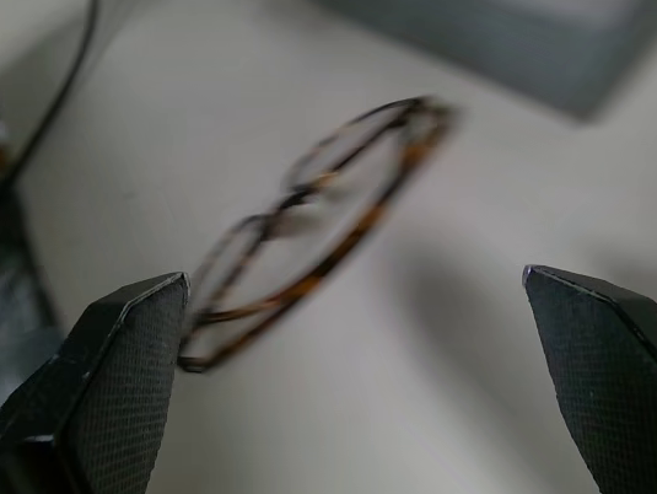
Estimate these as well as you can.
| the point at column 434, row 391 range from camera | 15 centimeters |
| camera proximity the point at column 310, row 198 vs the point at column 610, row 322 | the point at column 610, row 322 |
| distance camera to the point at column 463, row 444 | 14 centimeters |
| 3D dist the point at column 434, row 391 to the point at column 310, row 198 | 10 centimeters |
